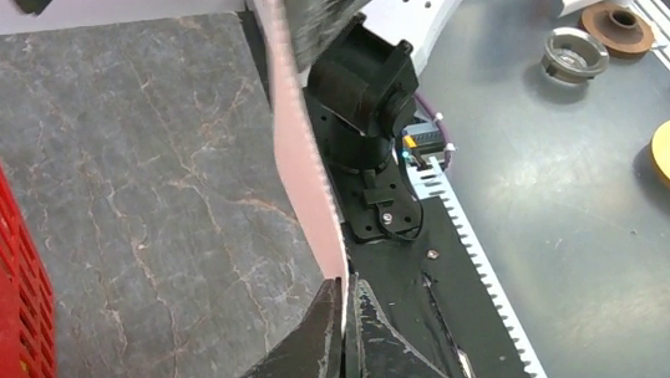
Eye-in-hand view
Input: Depth-wise, point 531,194 or point 324,11: which comes first?
Output: point 324,11
Input: Depth-wise, point 52,19 or point 243,236: which comes first?
Output: point 243,236
Input: What's the distance to point 395,134 from the camera position?
Output: around 0.45 m
Input: Judging from the image, how far is point 653,342 from point 395,134?
Output: around 0.30 m
Input: For the log: distance between point 52,19 and point 324,11?
Output: around 0.60 m
Input: Depth estimate for point 387,131, please.
Output: around 0.45 m
Input: How far from the camera would you say point 653,342 is?
Output: around 0.47 m
Input: Roughly how far is point 531,194 from point 243,236 in the actual scene?
Output: around 0.30 m
